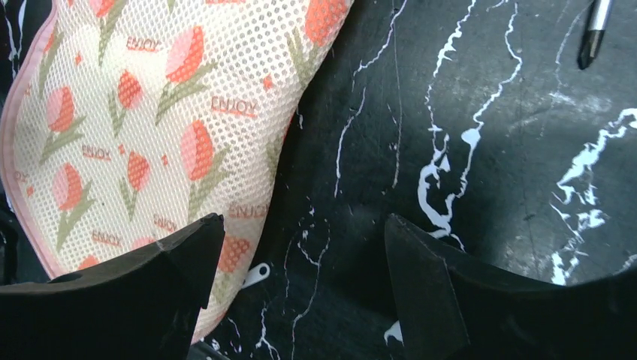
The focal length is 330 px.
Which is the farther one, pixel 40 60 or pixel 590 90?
pixel 40 60

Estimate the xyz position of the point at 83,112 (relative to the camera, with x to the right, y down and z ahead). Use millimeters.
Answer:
(-136, -41, 186)

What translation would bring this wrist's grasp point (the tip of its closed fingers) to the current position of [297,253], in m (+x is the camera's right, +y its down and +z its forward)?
(-0.004, 0.020, 0.028)

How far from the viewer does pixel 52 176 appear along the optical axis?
201 millimetres

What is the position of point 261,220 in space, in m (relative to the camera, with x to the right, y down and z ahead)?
(-0.028, 0.018, 0.162)

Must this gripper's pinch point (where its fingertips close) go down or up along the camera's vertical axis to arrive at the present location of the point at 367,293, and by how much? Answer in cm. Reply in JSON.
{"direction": "down", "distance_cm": 3.8}

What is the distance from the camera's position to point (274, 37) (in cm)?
13.3

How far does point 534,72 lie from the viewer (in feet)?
0.41

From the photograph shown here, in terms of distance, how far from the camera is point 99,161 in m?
0.19

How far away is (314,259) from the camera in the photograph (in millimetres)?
174

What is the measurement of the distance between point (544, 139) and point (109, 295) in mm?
149

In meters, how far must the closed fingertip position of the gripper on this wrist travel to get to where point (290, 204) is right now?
0.03

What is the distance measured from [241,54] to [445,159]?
9.9 centimetres

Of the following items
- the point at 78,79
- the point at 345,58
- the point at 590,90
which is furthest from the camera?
the point at 78,79

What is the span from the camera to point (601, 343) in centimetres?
4.1

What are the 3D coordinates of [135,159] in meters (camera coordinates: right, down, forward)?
(-0.102, -0.013, 0.180)

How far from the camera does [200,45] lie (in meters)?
0.15

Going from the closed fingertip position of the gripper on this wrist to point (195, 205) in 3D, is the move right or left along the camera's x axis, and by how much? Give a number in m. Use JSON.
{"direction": "left", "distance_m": 0.054}

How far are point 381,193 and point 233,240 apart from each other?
0.07 meters

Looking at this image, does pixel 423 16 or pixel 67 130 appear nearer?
pixel 423 16

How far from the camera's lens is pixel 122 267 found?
0.275 ft

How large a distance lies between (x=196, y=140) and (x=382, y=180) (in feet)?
0.29

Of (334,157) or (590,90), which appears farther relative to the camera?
(334,157)

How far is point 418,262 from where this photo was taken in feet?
0.33

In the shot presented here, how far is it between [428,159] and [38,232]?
239 millimetres

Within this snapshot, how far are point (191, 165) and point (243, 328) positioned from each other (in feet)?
0.35

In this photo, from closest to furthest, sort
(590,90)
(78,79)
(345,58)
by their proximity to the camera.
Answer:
(590,90) < (345,58) < (78,79)
